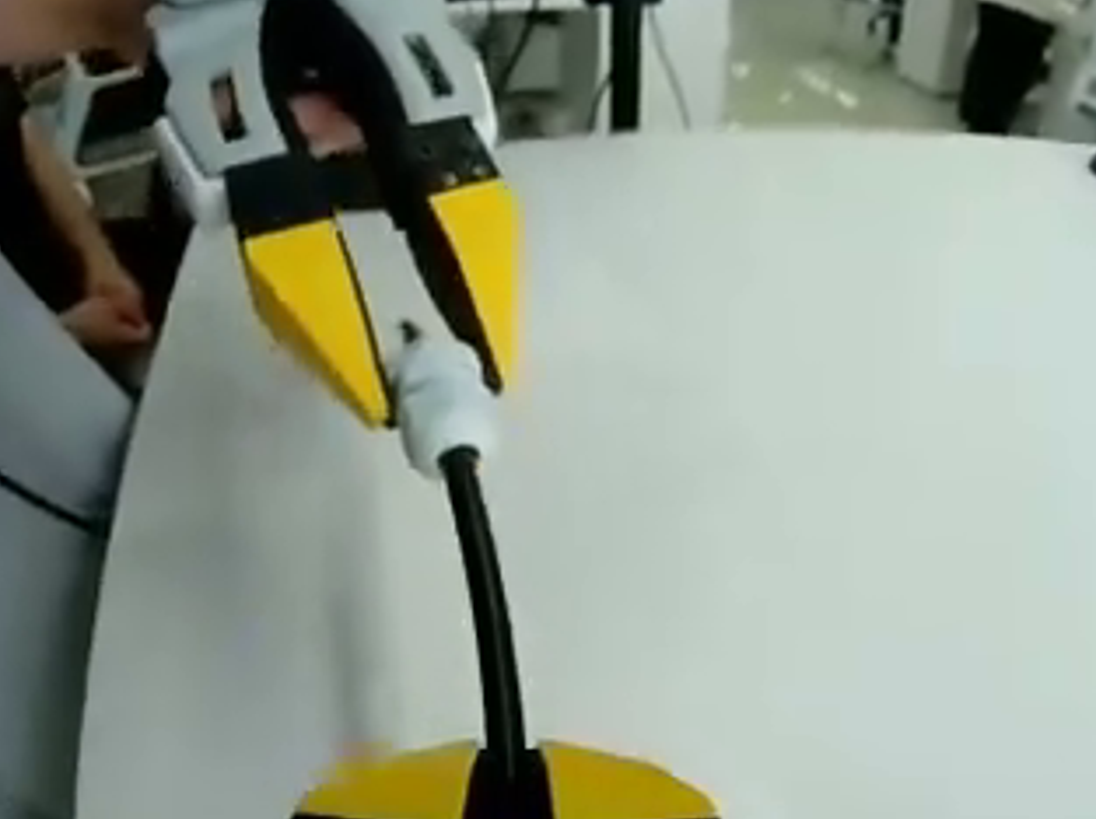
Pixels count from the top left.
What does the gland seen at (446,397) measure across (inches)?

0.8 inches or so.

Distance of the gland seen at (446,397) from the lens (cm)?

Looks like 15.2 centimetres.

